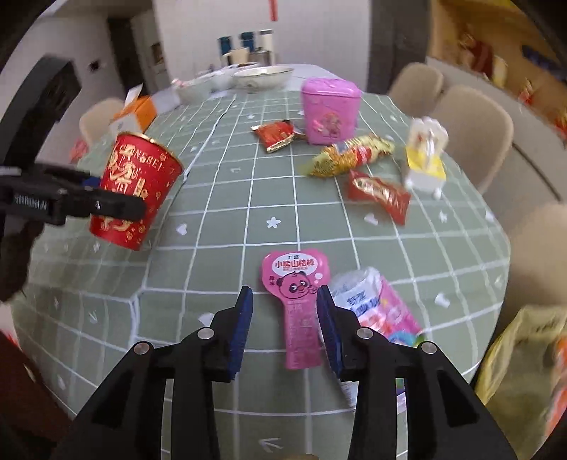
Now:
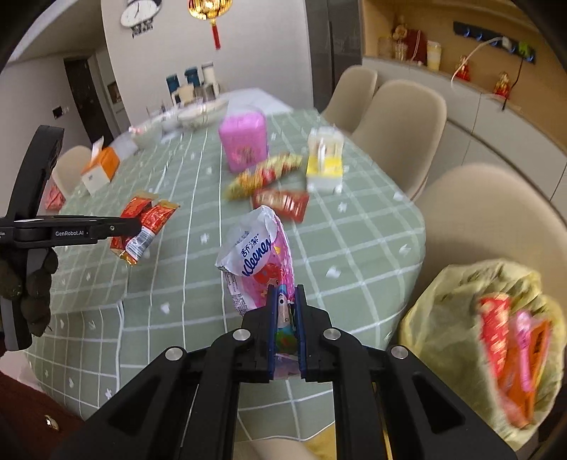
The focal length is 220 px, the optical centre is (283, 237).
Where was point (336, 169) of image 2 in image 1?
[438, 169]
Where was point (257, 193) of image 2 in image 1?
[350, 175]
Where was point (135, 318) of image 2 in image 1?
[157, 327]
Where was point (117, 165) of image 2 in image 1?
[153, 117]
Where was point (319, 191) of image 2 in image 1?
[416, 191]
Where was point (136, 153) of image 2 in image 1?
[179, 107]
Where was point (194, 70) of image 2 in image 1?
[250, 35]
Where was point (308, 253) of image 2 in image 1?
[415, 269]
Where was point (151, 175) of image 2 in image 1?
[195, 131]
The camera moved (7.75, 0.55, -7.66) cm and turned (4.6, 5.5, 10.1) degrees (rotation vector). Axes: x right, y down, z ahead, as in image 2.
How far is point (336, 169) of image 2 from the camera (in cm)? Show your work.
Match in image 1: (438, 169)
Lens distortion: too large to triangulate
Depth ≈ 31.8 cm
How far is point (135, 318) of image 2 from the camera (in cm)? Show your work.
Match in image 1: (157, 327)
Lens distortion: too large to triangulate
Depth ≈ 21.2 cm
